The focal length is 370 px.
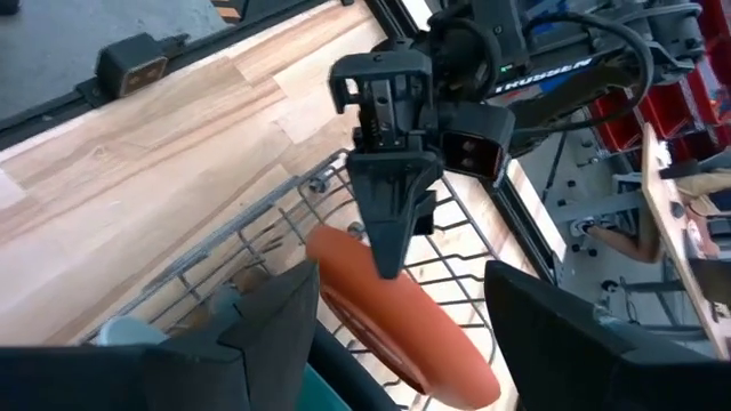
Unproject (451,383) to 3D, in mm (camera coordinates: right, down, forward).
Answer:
(54, 113, 236)

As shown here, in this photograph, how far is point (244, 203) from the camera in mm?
401

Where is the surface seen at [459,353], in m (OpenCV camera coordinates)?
(0.059, 0.094, 0.235)

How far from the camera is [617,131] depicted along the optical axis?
3.202 metres

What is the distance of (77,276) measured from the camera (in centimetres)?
29.3

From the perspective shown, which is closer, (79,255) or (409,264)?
(79,255)

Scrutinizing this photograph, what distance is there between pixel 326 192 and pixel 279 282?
0.394 metres

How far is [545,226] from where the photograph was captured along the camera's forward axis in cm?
86.6

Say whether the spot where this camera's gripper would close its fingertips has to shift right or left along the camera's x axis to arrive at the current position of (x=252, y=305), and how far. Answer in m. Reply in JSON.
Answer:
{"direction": "left", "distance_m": 0.033}

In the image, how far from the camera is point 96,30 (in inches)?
42.55

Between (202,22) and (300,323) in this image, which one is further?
(202,22)

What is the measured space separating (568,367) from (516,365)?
0.020 metres

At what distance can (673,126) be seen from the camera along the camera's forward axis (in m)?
2.961

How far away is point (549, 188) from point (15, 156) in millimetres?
3090

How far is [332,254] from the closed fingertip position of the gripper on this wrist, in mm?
153

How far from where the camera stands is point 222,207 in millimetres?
383

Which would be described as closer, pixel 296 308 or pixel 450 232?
pixel 296 308

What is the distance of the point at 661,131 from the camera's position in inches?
116.93

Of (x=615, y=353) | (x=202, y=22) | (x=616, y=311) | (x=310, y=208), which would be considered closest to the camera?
(x=615, y=353)

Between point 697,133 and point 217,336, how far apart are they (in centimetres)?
398.9

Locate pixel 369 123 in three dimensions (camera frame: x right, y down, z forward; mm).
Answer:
(1, -55, 244)

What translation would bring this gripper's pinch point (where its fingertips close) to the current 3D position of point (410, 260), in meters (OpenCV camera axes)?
(0.053, 0.061, 0.439)

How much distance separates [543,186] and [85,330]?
117.73 inches

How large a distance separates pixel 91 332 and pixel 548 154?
327.1 centimetres

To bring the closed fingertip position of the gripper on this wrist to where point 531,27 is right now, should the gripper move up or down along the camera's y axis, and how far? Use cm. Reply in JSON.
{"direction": "up", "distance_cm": 18.0}

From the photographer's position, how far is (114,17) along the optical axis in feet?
3.683

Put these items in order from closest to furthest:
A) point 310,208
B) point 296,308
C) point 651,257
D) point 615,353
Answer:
point 615,353, point 296,308, point 310,208, point 651,257
